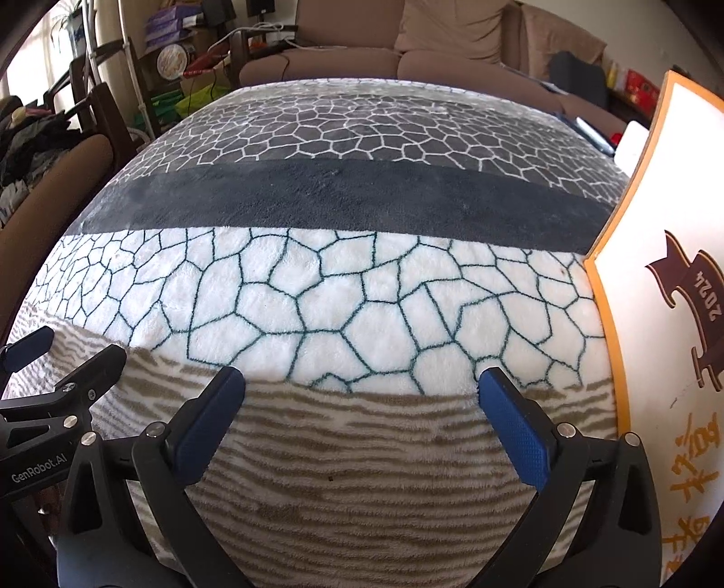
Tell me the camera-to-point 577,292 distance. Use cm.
Approx. 13.7 cm
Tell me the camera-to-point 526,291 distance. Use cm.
Approx. 13.8 cm
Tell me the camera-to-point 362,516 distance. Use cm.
Approx. 7.9 cm
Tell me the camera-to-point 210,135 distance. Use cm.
Approx. 28.1 cm
